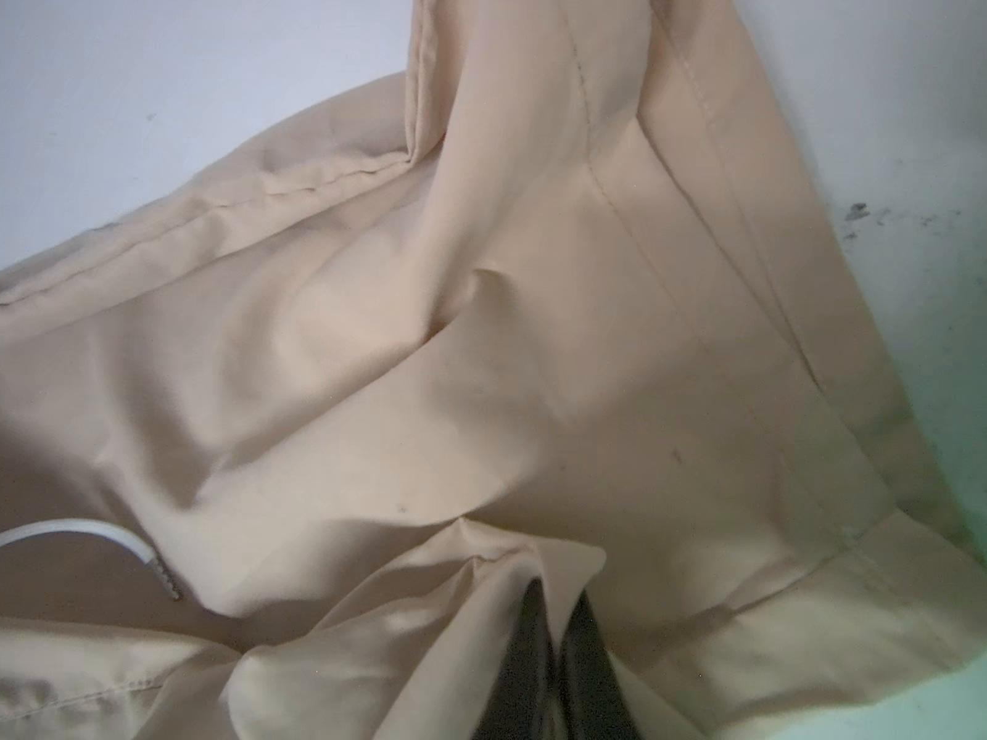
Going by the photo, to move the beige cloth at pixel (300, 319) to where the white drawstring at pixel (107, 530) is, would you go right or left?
left

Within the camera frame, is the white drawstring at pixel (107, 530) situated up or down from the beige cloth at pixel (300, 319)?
down

